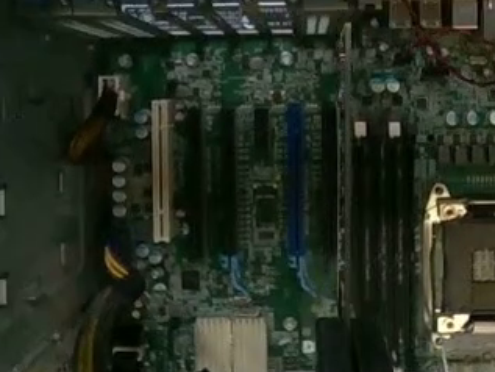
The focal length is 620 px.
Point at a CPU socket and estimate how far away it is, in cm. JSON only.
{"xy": [481, 244], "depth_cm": 38.1}
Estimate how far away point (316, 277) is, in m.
0.384
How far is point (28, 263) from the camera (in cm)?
29.0
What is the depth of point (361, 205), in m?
0.380
